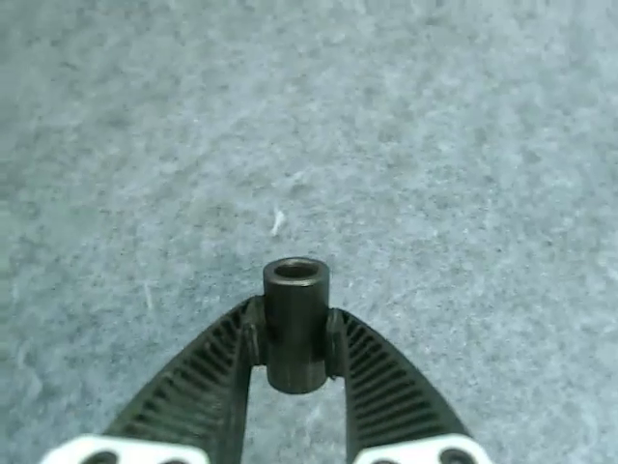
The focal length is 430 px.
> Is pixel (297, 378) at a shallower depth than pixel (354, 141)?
Yep.
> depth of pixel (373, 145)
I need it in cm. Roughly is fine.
18
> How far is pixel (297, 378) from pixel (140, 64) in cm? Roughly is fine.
15
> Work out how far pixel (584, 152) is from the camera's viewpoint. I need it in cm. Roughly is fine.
18
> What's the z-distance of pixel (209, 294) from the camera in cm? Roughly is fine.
17
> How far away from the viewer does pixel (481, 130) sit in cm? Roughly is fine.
18
